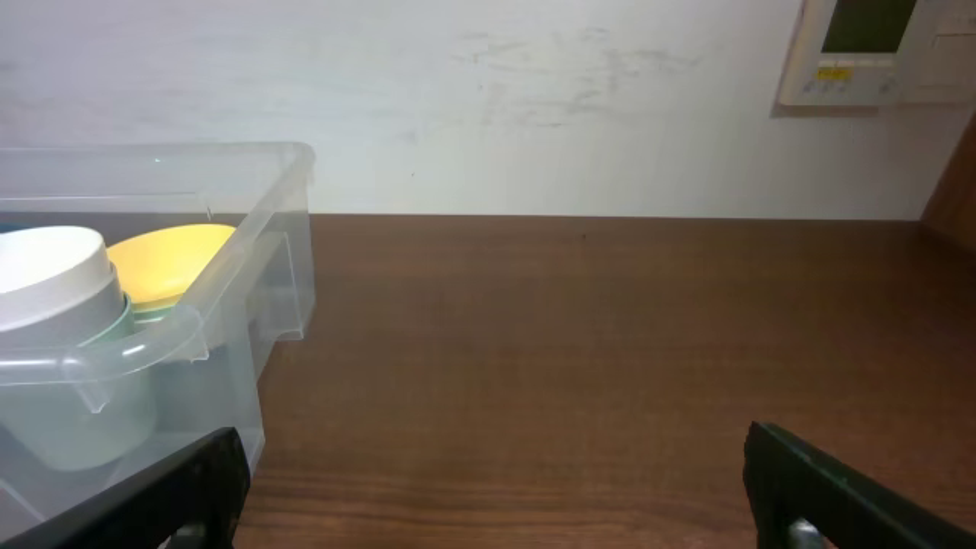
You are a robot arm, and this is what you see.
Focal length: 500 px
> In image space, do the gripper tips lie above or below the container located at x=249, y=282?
Below.
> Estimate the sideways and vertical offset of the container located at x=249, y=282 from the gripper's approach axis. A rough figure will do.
5 in left and 2 in down.
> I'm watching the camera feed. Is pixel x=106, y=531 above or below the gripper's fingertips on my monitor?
Below.
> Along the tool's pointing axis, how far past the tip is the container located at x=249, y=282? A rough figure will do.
7 in.
